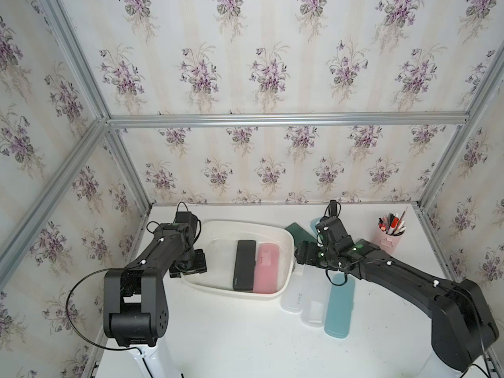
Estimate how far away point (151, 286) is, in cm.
50.0
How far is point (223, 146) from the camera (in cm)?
106.0
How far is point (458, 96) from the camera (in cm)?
94.1
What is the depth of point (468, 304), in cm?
50.6
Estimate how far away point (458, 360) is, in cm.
46.9
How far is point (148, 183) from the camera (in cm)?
117.2
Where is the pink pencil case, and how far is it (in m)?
(266, 260), 1.038 m
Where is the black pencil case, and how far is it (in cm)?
(245, 264), 101.6 cm
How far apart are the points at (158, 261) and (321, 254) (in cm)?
40.7
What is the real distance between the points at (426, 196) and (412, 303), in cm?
83.6
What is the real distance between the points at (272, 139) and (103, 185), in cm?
59.9
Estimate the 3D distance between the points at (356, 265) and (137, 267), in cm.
43.9
